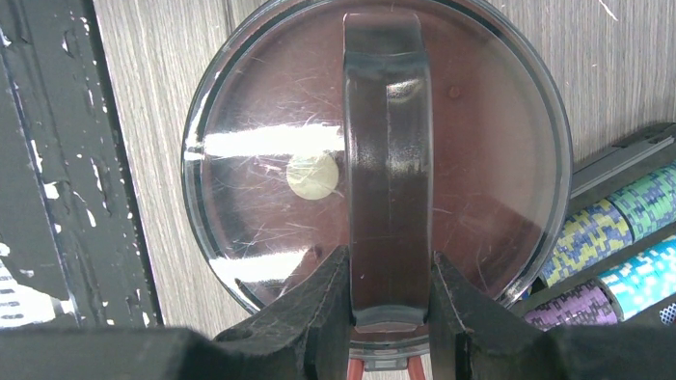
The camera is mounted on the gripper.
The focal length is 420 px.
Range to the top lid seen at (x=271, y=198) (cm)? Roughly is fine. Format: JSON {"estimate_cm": 16}
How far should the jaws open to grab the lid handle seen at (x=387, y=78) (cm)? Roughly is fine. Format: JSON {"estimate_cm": 2}
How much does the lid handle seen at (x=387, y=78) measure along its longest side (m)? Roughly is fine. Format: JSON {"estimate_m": 0.10}
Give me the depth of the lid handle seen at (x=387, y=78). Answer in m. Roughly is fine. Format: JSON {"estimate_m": 0.11}
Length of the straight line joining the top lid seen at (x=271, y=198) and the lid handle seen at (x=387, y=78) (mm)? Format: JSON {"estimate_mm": 70}
